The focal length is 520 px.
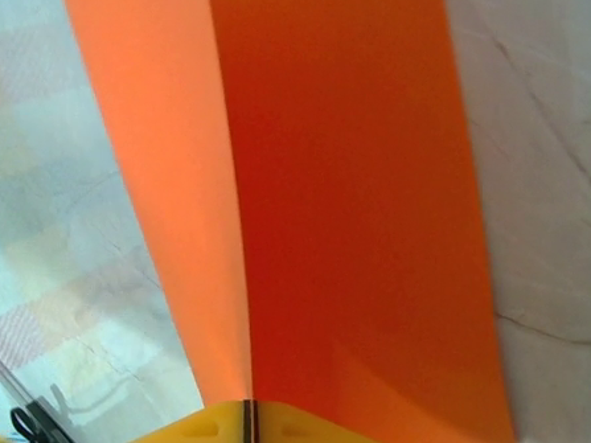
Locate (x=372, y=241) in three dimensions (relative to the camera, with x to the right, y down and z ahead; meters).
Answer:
(0.012, 0.003, 0.088)

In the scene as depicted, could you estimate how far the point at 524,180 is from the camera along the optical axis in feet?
0.235

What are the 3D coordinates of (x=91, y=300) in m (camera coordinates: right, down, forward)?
(-0.092, 0.036, 0.227)

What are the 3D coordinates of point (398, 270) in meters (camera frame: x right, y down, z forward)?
(0.017, 0.008, 0.087)

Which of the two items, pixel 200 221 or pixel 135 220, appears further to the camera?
pixel 135 220

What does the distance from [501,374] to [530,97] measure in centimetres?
4.5

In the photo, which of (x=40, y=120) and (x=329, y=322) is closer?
(x=329, y=322)

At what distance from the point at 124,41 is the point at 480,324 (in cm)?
9.7

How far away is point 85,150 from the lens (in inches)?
6.52

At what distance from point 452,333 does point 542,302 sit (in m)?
0.015

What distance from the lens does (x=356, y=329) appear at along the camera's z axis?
9.6 cm

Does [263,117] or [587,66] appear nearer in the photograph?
[587,66]

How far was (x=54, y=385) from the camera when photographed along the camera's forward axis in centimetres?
38.1

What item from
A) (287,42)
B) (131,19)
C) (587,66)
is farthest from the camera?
(131,19)

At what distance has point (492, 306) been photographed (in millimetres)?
83

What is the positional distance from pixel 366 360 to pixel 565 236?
0.042m

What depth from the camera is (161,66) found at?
0.362 ft

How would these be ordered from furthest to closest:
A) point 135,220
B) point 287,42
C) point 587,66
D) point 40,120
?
point 40,120 > point 135,220 > point 287,42 > point 587,66

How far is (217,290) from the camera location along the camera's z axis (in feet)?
0.432

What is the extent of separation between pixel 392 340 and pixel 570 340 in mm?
28

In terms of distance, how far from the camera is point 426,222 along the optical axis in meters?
0.082

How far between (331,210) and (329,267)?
11 mm

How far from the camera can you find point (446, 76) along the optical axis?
0.072 meters
